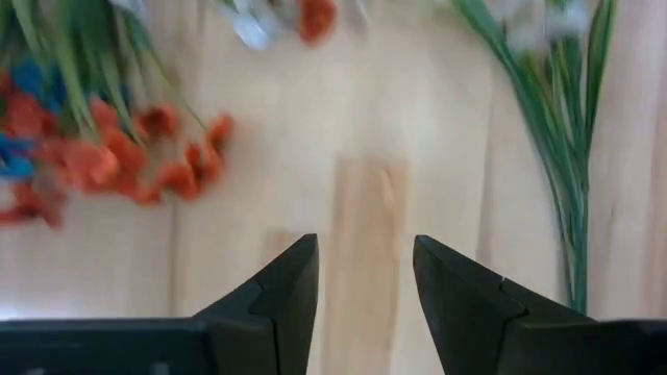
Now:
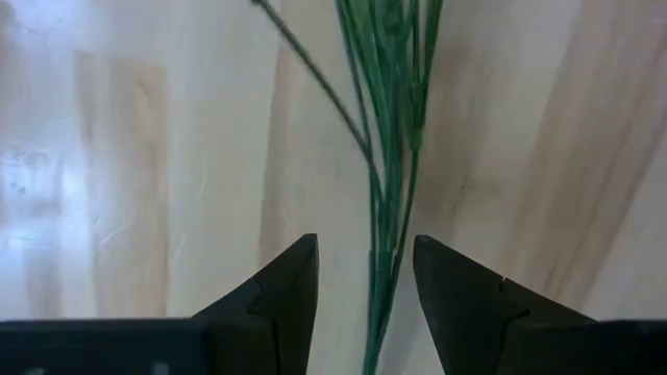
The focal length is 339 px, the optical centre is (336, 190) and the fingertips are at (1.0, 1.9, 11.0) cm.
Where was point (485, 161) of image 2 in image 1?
[624, 196]
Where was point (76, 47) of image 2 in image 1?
[335, 148]
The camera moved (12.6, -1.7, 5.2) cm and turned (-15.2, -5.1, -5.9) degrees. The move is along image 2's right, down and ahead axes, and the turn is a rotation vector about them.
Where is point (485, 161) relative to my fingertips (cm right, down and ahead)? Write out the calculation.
Same point in image 1: (624, 196)
Lens distortion: small
With the camera's turn undone = (624, 196) rotated by (15.2, 5.1, 5.9) degrees = (689, 136)
Parallax in x = 689 − 485 = 204 px
Pixels from centre = 689 − 336 = 353 px
Depth = (focal length × move right − pixels from centre × move ahead) / parallax = (339 × 12.6 − 353 × 5.2) / 204 = (4271.4 − 1835.6) / 204 = 2435.8 / 204 = 11.9 cm
Right of the camera = (x − centre x) × depth / focal length = (485 − 336) × 11.9 / 339 = 5.2 cm
Down from the camera = (y − centre y) × depth / focal length = (161 − 190) × 11.9 / 339 = -1.0 cm
Offset = (right, down, depth) − fingertips = (5.2, -1.0, 11.9) − (1.0, 1.9, 11.0) = (4.2, -2.9, 0.9) cm
Between the fingers? no
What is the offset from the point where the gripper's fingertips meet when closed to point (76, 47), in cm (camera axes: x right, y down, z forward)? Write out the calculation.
Same point in image 1: (335, 148)
Lens distortion: small
With the camera's turn undone = (335, 148) rotated by (15.2, 5.1, 5.9) degrees = (376, 53)
Parallax in x = 376 − 76 = 300 px
Pixels from centre = 376 − 336 = 40 px
Depth = (focal length × move right − pixels from centre × move ahead) / parallax = (339 × 12.6 − 40 × 5.2) / 300 = (4271.4 − 208) / 300 = 4063.4 / 300 = 13.5 cm
Right of the camera ≈ -10.5 cm
Down from the camera ≈ -5.8 cm
Offset = (right, down, depth) − fingertips = (-10.5, -5.8, 13.5) − (1.0, 1.9, 11.0) = (-11.5, -7.7, 2.5) cm
Between the fingers? no
